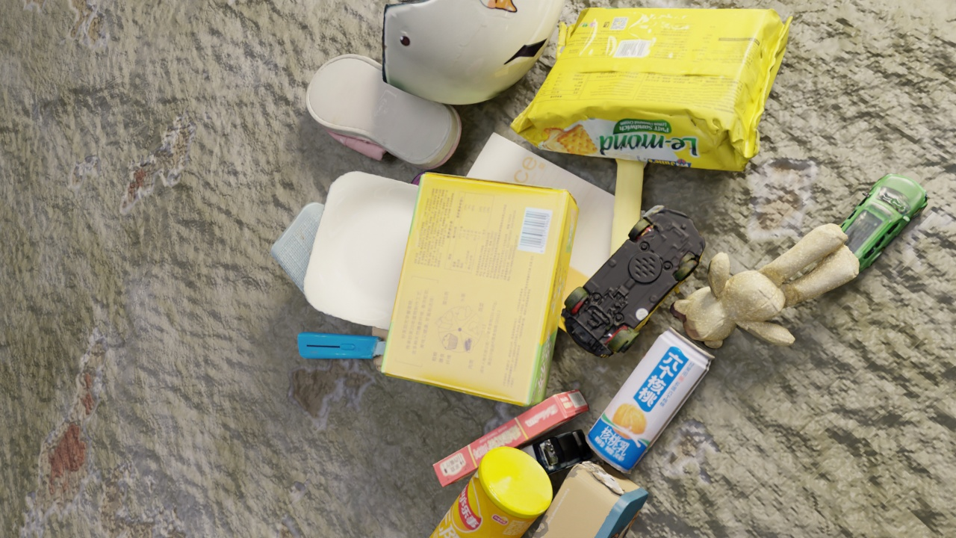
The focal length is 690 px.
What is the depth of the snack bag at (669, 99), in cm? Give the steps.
Endpoints: (510, 124), (758, 151)
Actual span ≈ 24.2 cm
Span in the image = √((758 − 510)² + (151 − 124)²) = 249 px
Distance from the camera = focal length × actual span / span in the image = 690 × 24.2 / 249 = 67.1 cm
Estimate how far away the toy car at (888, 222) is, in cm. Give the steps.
Endpoints: (914, 180), (849, 250)
Actual span ≈ 8.0 cm
Span in the image = √((914 − 849)² + (250 − 180)²) = 96 px
Distance from the camera = focal length × actual span / span in the image = 690 × 8.0 / 96 = 57.5 cm
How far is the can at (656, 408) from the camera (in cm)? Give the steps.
Endpoints: (692, 342), (605, 461)
Actual span ≈ 13.8 cm
Span in the image = √((692 − 605)² + (461 − 342)²) = 147 px
Distance from the camera = focal length × actual span / span in the image = 690 × 13.8 / 147 = 64.8 cm
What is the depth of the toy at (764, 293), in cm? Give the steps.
Endpoints: (673, 315), (859, 263)
Actual span ≈ 16.8 cm
Span in the image = √((859 − 673)² + (315 − 263)²) = 193 px
Distance from the camera = focal length × actual span / span in the image = 690 × 16.8 / 193 = 60.1 cm
